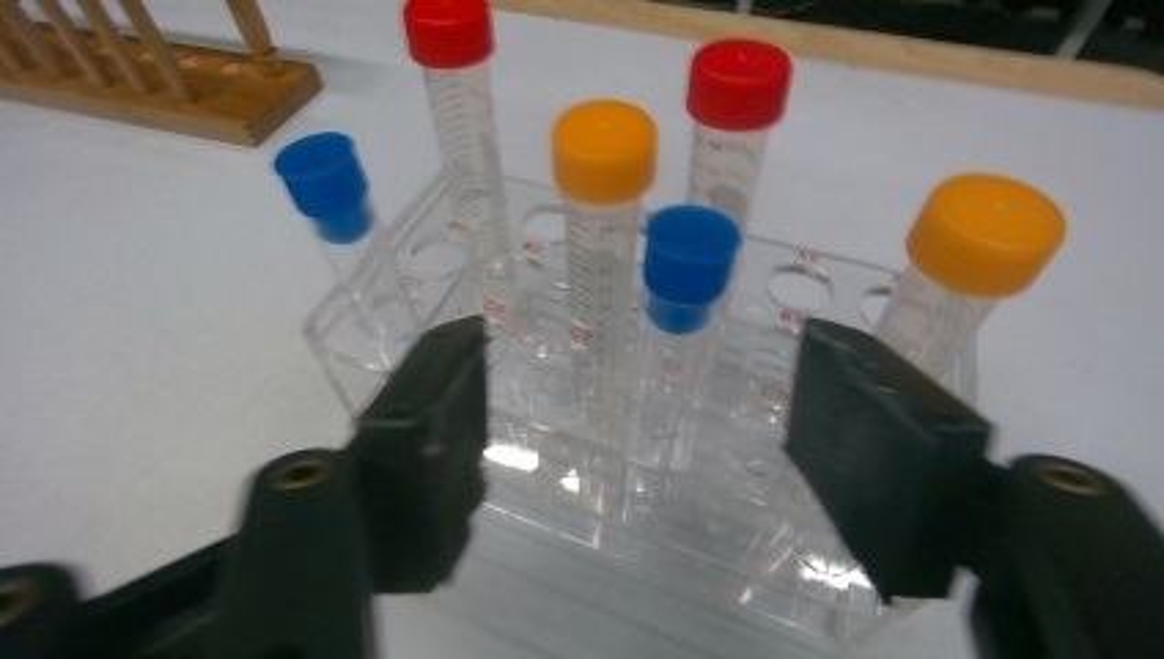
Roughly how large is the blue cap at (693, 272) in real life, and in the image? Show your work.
True size ≈ 2.2 cm
Opposite edges: (693, 207), (693, 330)
Size in the image = 330 - 207 = 123 px
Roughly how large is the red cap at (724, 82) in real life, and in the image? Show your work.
True size ≈ 1.9 cm
Opposite edges: (689, 76), (786, 93)
Size in the image = sqrt((786 - 689)^2 + (93 - 76)^2) = 98 px
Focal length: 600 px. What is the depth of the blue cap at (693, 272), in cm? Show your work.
Depth = focal length * true size / size in the image = 600 * 2.2 / 123 = 10.7 cm
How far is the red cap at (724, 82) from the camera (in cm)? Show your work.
Depth = focal length * true size / size in the image = 600 * 1.9 / 98 = 11.6 cm
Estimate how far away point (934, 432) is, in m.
0.067
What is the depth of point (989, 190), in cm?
9.9
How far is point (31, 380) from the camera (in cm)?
22.8
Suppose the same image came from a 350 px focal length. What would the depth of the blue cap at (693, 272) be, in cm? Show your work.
Depth = focal length * true size / size in the image = 350 * 2.2 / 123 = 6.3 cm
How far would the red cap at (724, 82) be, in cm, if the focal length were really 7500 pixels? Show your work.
Depth = focal length * true size / size in the image = 7500 * 1.9 / 98 = 145.4 cm
